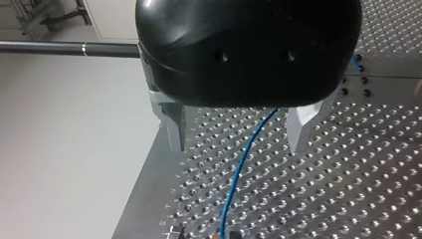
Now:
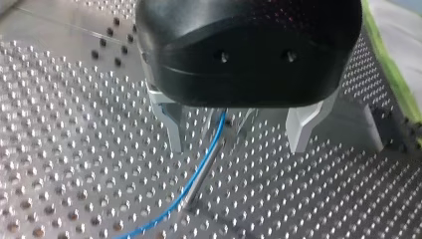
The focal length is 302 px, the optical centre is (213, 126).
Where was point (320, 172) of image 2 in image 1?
out of view
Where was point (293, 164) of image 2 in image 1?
out of view
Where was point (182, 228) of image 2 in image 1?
out of view
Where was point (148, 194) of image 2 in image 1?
out of view
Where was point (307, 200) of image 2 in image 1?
out of view
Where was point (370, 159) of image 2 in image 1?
out of view
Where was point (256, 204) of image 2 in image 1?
out of view
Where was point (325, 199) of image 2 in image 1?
out of view
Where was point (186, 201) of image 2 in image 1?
out of view
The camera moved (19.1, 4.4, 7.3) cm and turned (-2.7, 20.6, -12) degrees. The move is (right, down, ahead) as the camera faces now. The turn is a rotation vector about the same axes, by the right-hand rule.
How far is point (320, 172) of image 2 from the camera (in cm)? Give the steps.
Match in image 1: out of view, so can't triangulate
Estimated depth ≈ 40.4 cm
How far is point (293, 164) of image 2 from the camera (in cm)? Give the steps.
Match in image 1: out of view, so can't triangulate
Estimated depth ≈ 39.9 cm
